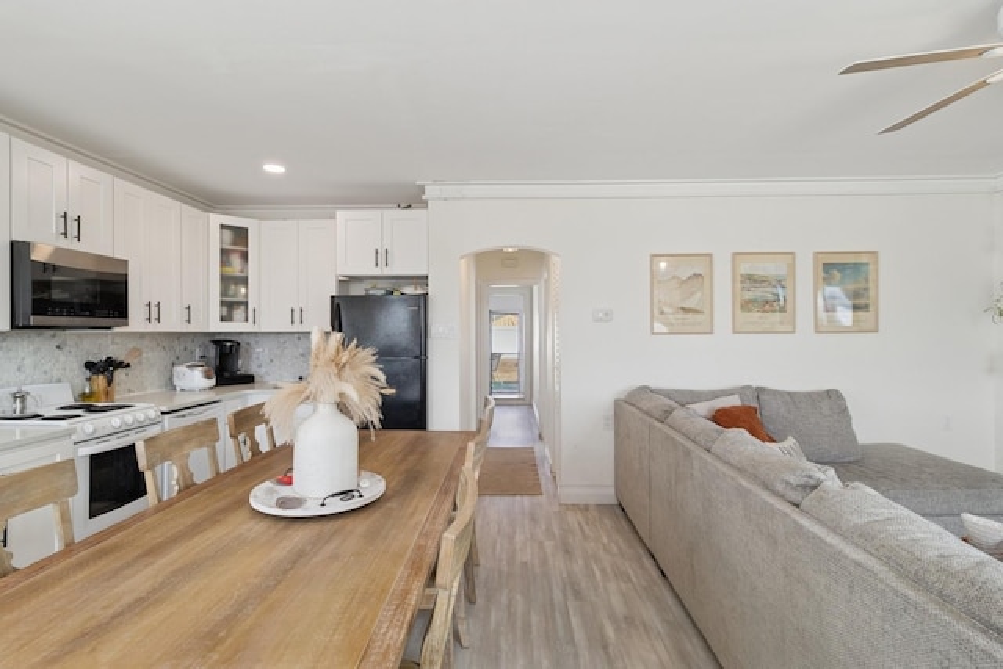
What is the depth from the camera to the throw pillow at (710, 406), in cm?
347.3
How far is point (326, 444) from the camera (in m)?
1.545
